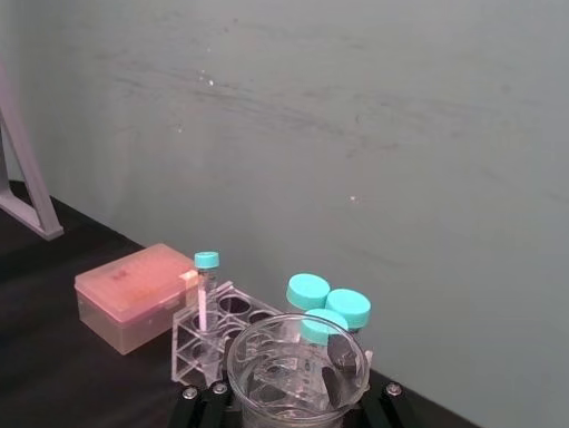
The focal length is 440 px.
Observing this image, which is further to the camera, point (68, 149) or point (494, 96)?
point (68, 149)

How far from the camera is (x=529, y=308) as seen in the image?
64.5cm

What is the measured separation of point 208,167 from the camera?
0.91 m

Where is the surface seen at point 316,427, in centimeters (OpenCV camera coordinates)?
(0.9, 5.9, 12.4)

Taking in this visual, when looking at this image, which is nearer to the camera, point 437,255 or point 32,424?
point 32,424

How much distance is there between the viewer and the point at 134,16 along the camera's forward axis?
2.972ft

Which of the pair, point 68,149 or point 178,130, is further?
point 68,149

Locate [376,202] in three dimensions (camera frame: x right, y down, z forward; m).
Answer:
(0.149, -0.020, 0.724)

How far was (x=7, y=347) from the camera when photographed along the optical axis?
1.385 ft

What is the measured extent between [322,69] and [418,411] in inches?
20.08

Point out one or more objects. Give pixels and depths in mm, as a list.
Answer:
- grey pipette stand [10,138]: 556 mm

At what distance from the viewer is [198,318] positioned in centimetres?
42.1

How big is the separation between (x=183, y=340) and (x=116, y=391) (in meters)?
0.09

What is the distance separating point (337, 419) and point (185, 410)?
44 millimetres

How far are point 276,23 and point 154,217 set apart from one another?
0.56 meters

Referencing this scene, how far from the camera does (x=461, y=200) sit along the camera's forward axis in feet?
2.14

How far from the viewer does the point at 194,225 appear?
0.99 meters

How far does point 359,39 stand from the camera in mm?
660
